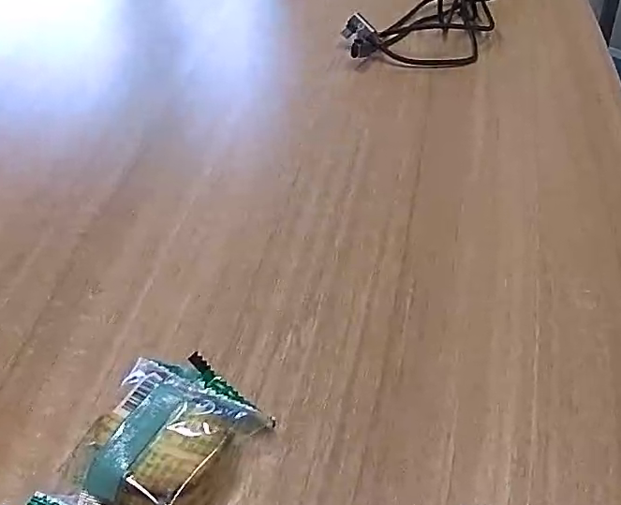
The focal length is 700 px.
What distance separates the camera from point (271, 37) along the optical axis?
540 millimetres

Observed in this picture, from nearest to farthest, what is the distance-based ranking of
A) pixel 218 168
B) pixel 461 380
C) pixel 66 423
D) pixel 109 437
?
1. pixel 109 437
2. pixel 66 423
3. pixel 461 380
4. pixel 218 168

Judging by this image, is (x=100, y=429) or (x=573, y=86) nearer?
(x=100, y=429)

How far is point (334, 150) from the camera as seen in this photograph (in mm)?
424

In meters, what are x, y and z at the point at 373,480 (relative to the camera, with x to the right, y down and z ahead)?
(0.025, 0.087, 0.261)

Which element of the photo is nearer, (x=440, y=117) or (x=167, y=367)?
(x=167, y=367)

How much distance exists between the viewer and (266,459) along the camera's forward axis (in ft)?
0.871

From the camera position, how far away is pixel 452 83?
1.634 ft

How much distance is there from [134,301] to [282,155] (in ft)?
0.461

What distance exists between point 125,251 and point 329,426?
0.144 m

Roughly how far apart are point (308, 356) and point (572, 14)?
19.78 inches

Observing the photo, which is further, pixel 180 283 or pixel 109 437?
pixel 180 283

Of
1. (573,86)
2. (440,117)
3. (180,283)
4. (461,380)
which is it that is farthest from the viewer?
(573,86)

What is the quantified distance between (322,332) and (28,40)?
0.396 m

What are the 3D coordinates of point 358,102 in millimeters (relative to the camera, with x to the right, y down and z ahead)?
(33, -102, 468)

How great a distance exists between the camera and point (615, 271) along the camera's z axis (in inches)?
14.15

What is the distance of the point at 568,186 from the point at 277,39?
0.832 ft

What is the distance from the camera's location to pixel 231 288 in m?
0.335

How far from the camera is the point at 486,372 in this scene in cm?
30.4

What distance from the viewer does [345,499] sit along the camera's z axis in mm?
254

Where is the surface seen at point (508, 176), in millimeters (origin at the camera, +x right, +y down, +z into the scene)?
(121, -48, 415)

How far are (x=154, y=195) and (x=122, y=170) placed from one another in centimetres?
3.4

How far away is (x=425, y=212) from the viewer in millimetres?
385
